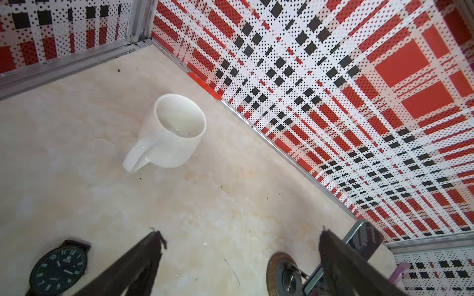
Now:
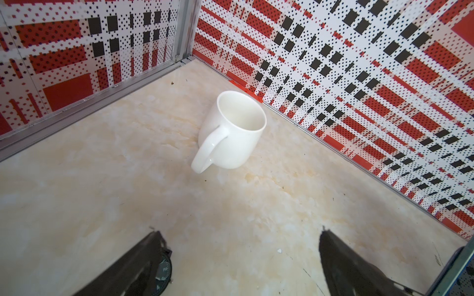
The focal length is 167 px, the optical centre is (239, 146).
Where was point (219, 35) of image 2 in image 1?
[180, 24]
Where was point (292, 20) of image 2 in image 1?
[251, 27]
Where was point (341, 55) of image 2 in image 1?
[293, 70]
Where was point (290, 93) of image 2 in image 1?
[248, 95]
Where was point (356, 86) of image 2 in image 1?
[303, 100]
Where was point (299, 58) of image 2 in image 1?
[257, 65]
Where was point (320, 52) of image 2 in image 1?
[275, 63]
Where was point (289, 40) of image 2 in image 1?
[248, 45]
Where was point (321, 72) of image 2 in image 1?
[275, 82]
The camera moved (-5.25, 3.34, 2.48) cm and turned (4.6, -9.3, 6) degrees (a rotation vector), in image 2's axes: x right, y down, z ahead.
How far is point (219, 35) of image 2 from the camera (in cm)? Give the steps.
Match in image 1: (180, 24)
Lens distortion: small, but non-square pixels can throw off triangulation
Estimated depth ≈ 44.1 cm
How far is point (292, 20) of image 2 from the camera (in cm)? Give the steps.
Match in image 1: (251, 27)
Lens distortion: small, but non-square pixels can throw off triangulation
Estimated depth ≈ 38.0 cm
